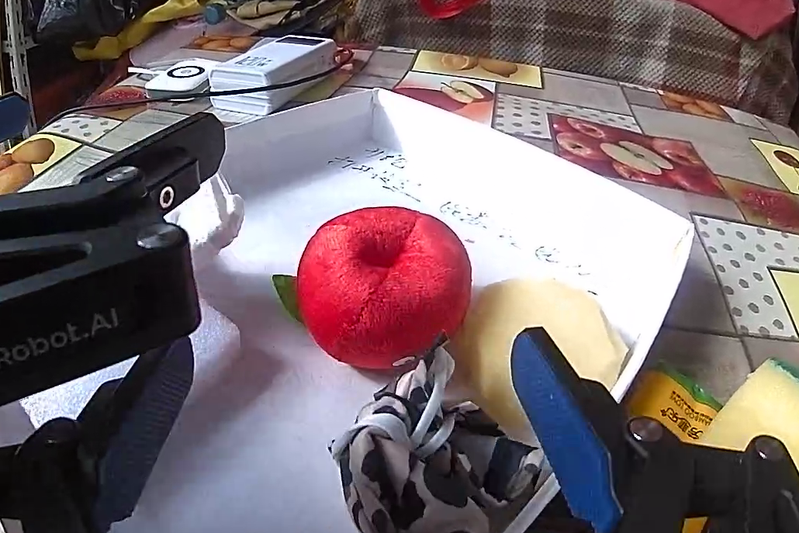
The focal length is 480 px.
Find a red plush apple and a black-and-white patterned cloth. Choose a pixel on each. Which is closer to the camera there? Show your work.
Red plush apple: at (385, 287), depth ≈ 16.3 cm
Black-and-white patterned cloth: at (427, 477), depth ≈ 11.2 cm
Depths: 11.2 < 16.3
Answer: black-and-white patterned cloth
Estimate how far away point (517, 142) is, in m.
0.275
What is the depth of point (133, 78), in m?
0.517
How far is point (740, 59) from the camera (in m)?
0.505
